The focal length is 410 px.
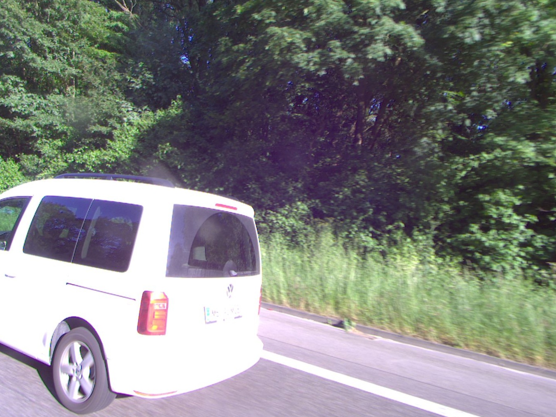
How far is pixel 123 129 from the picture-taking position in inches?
666

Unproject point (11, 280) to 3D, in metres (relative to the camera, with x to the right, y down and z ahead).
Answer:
(-2.37, 0.61, 3.44)

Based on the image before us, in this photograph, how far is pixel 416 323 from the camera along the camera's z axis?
24.5 ft

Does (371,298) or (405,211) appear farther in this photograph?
(405,211)

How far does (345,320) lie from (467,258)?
5.26 metres

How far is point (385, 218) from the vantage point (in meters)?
11.3

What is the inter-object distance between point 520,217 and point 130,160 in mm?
13241

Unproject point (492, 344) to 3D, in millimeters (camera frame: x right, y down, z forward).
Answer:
(3559, 2179, 6844)

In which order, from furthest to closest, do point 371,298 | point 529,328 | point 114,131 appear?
point 114,131
point 371,298
point 529,328

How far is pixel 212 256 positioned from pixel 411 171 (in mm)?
9641

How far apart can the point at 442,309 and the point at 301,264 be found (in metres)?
4.45

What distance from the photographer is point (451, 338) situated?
23.0 ft

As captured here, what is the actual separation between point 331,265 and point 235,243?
7.31 metres

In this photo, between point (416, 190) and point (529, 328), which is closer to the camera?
point (529, 328)

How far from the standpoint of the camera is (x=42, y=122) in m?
19.6

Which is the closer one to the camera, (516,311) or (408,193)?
(516,311)

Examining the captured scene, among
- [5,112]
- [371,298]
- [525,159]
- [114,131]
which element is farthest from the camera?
[5,112]

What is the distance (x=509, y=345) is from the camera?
6.73 metres

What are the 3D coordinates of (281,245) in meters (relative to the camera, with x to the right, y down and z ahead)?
(0.03, 0.25, 2.77)

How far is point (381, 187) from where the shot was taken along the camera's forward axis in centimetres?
1181

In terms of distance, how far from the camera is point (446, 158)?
37.3 ft

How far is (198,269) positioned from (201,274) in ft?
0.17

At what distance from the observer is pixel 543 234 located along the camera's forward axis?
32.7 feet
